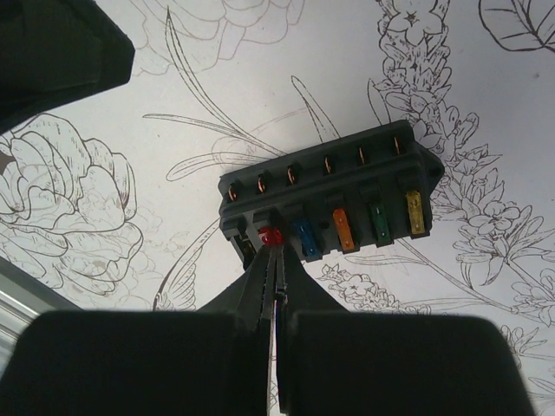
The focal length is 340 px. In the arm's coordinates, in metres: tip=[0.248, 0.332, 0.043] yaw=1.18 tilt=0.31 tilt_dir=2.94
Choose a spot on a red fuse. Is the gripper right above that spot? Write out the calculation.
Red fuse: at (270, 236)
Spot straight below the gripper: (274, 203)
Offset right in the picture ≈ 0.002 m
Offset up in the picture ≈ 0.006 m, ignoring height (the point only appears below the landing spot because of the viewpoint)
Picture right, in the arm's axes = (cos(yaw), sin(yaw)) = (cos(1.18), sin(1.18)) = (0.381, 0.925)
Picture up, in the arm's axes = (-sin(yaw), cos(yaw)) = (-0.925, 0.381)
Move = offset right × picture right + offset up × picture up = 0.002 × (0.381, 0.925) + 0.006 × (-0.925, 0.381) = (-0.005, 0.004) m
New position = tip + move = (0.248, 0.332) + (-0.005, 0.004) = (0.243, 0.336) m
Length of the move = √((-0.005)² + 0.004²) = 0.006 m
Lined up (within 0.02 m)? 0.006 < 0.02, so yes
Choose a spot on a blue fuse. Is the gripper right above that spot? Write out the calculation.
Blue fuse: at (303, 229)
Spot straight below the gripper: (274, 203)
Offset right in the picture ≈ 0.016 m
Offset up in the picture ≈ 0.010 m, ignoring height (the point only appears below the landing spot because of the viewpoint)
Picture right, in the arm's axes = (cos(yaw), sin(yaw)) = (cos(1.18), sin(1.18)) = (0.381, 0.925)
Picture up, in the arm's axes = (-sin(yaw), cos(yaw)) = (-0.925, 0.381)
Move = offset right × picture right + offset up × picture up = 0.016 × (0.381, 0.925) + 0.010 × (-0.925, 0.381) = (-0.003, 0.019) m
New position = tip + move = (0.248, 0.332) + (-0.003, 0.019) = (0.245, 0.351) m
Length of the move = √((-0.003)² + 0.019²) = 0.019 m
Lined up (within 0.02 m)? 0.019 < 0.02, so yes
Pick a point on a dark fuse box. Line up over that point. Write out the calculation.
Dark fuse box: at (345, 194)
Spot straight below the gripper: (274, 203)
Offset right in the picture ≈ 0.032 m
Offset up in the picture ≈ 0.024 m
Picture right, in the arm's axes = (cos(yaw), sin(yaw)) = (cos(1.18), sin(1.18)) = (0.381, 0.925)
Picture up, in the arm's axes = (-sin(yaw), cos(yaw)) = (-0.925, 0.381)
Move = offset right × picture right + offset up × picture up = 0.032 × (0.381, 0.925) + 0.024 × (-0.925, 0.381) = (-0.010, 0.039) m
New position = tip + move = (0.248, 0.332) + (-0.010, 0.039) = (0.238, 0.371) m
Length of the move = √((-0.010)² + 0.039²) = 0.040 m
Lined up before moving (within 0.02 m)? 0.040 ≥ 0.02, so no
